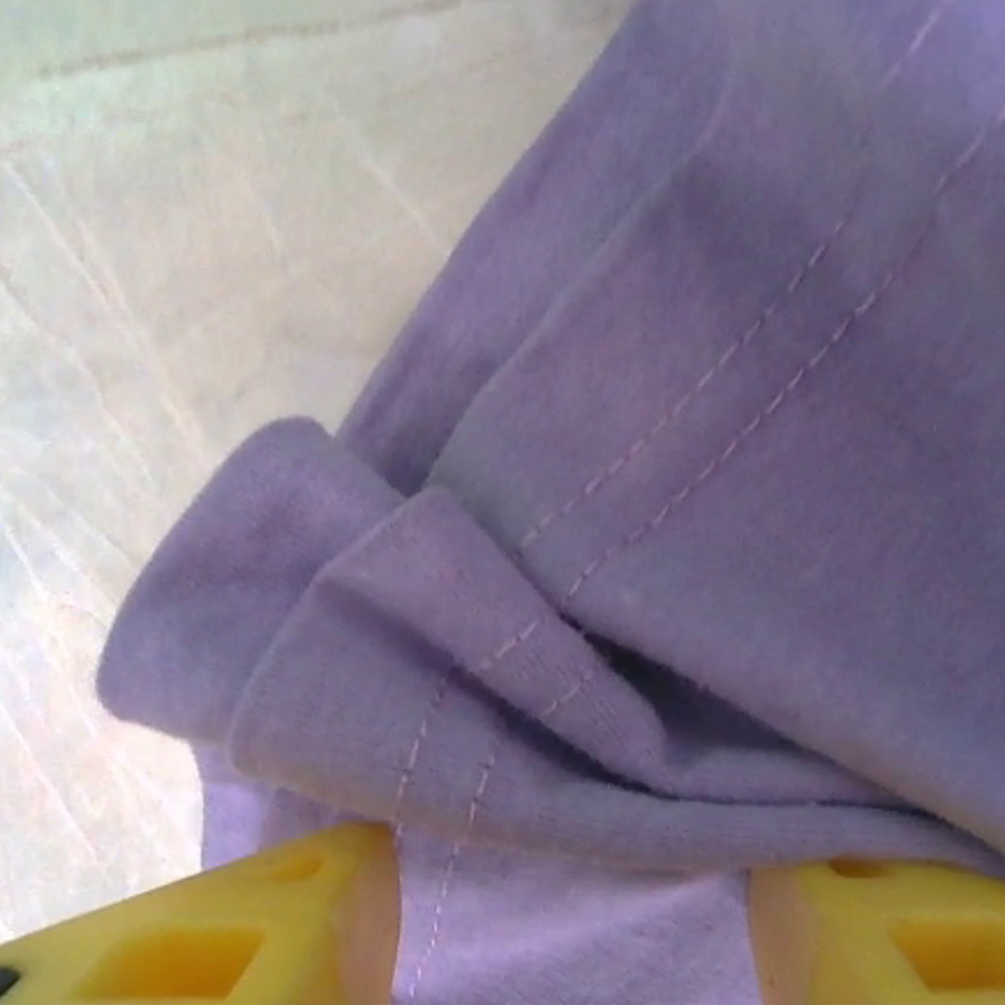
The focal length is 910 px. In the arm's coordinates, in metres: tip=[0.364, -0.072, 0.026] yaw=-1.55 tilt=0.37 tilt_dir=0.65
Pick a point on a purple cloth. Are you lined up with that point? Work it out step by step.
Purple cloth: at (816, 484)
Where the gripper would land: (572, 870)
Gap right in the image ≈ 0.023 m
Gap up in the image ≈ 0.041 m
Image right, in the arm's axes = (cos(yaw), sin(yaw)) = (cos(-1.55), sin(-1.55)) = (0.021, -1.000)
Image up, in the arm's axes = (-sin(yaw), cos(yaw)) = (1.000, 0.021)
Move = gap right × image right + gap up × image up = 0.023 × (0.021, -1.000) + 0.041 × (1.000, 0.021) = (0.041, -0.022) m
Goal = tip + move = (0.364, -0.072) + (0.041, -0.022) = (0.405, -0.094) m
Length of the move = √(0.041² + (-0.022)²) = 0.047 m
Lined up (within 0.02 m)? 0.047 ≥ 0.02, so no
